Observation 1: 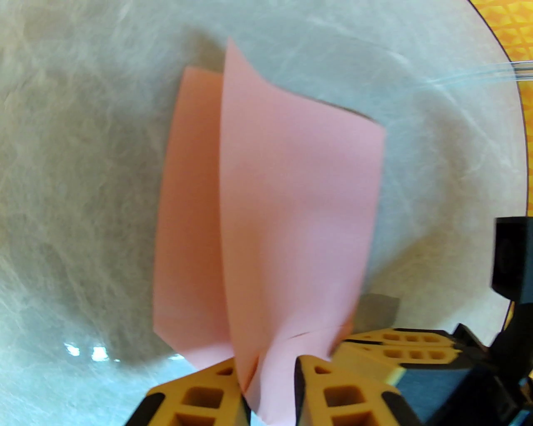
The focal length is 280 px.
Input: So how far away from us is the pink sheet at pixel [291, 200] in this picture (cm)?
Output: 11.0 centimetres
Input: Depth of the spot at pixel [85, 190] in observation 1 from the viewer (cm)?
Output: 7.7 centimetres
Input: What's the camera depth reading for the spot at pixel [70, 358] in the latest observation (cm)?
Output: 7.8 centimetres
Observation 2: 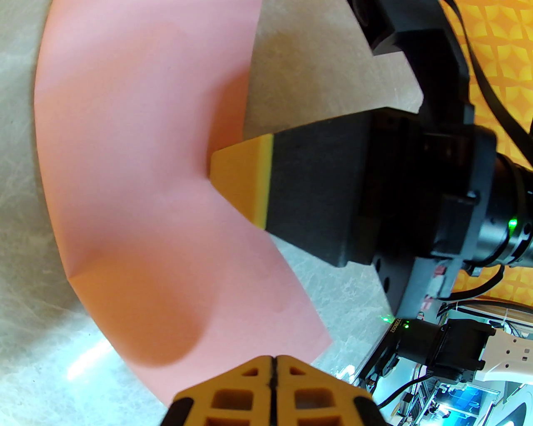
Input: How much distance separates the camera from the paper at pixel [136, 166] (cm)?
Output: 10.3 centimetres
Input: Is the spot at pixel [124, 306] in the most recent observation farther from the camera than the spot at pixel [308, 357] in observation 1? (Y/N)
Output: Y
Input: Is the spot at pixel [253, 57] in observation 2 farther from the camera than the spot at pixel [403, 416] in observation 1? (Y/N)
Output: Y
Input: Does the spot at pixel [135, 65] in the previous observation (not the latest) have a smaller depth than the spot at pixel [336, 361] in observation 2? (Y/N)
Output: Y
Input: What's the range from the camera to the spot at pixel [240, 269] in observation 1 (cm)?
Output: 10.5 centimetres
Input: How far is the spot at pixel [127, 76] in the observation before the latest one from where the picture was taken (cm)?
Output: 7.7 centimetres
